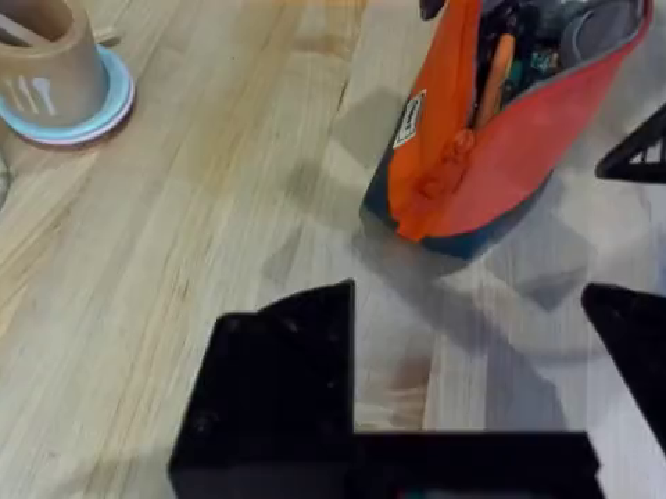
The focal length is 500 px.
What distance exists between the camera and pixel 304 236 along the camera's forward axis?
31.2 cm

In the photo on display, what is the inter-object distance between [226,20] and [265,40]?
3.5 centimetres

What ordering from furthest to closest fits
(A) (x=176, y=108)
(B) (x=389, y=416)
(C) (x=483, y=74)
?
1. (A) (x=176, y=108)
2. (C) (x=483, y=74)
3. (B) (x=389, y=416)

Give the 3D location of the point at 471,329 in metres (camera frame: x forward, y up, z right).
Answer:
(0.294, -0.047, 0.082)

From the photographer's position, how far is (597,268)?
0.317m

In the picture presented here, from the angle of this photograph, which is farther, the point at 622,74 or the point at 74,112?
the point at 622,74

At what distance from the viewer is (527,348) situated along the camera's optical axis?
29.1 centimetres

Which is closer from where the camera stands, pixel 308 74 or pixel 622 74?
pixel 308 74

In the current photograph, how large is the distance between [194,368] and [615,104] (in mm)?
354

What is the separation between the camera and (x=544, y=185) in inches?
13.39

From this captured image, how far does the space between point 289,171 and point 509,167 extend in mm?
140

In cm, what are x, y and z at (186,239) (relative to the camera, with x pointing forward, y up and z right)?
(30.6, 0.6, -8.7)

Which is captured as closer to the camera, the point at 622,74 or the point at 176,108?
the point at 176,108

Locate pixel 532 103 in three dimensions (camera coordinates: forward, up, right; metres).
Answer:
(0.244, 0.072, 0.098)

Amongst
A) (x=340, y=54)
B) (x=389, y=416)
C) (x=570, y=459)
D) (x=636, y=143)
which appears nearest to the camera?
(x=570, y=459)

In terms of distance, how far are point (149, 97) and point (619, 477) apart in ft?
1.206

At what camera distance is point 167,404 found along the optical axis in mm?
266

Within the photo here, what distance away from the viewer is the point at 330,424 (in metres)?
0.107

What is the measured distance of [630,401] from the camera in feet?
0.924

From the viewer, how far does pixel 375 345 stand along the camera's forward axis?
0.286 m

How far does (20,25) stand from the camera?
0.953 feet

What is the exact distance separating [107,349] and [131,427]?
0.044m

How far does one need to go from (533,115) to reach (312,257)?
145 mm
